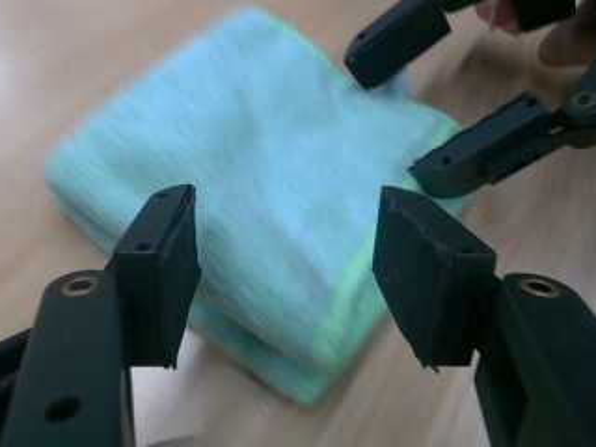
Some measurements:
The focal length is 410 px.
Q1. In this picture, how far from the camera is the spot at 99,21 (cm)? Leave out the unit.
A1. 20

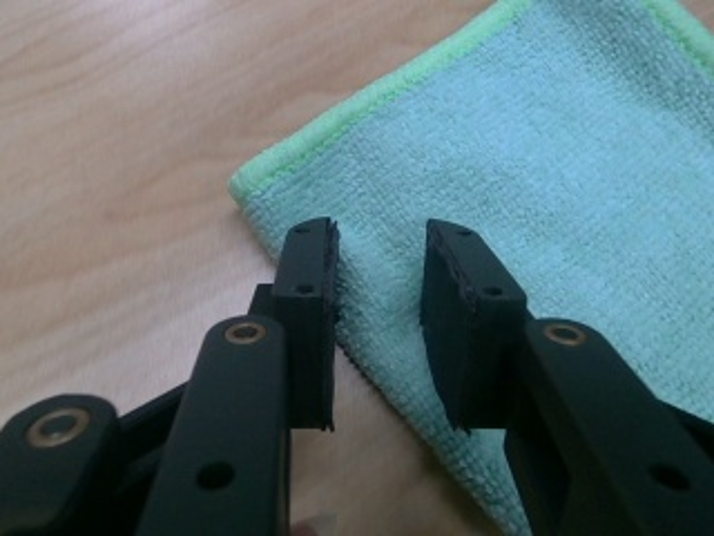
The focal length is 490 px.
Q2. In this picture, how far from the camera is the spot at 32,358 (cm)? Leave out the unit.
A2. 10

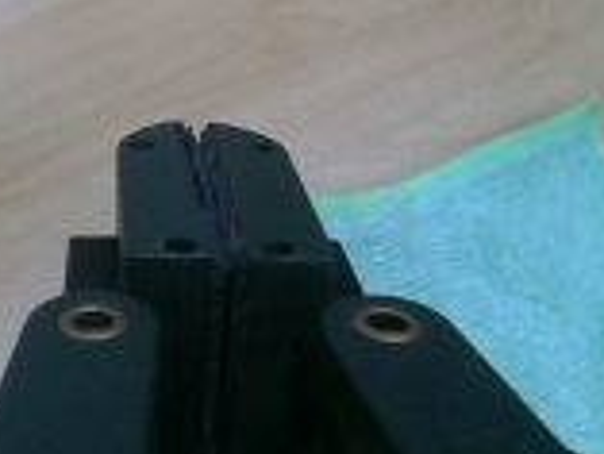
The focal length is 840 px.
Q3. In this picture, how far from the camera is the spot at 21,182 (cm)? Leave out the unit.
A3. 24

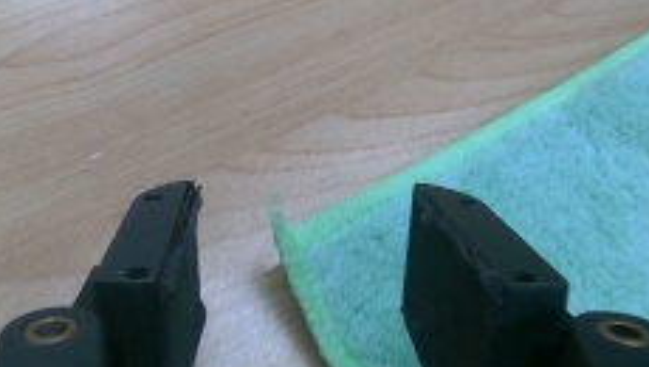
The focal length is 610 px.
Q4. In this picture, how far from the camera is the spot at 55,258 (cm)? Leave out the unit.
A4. 13

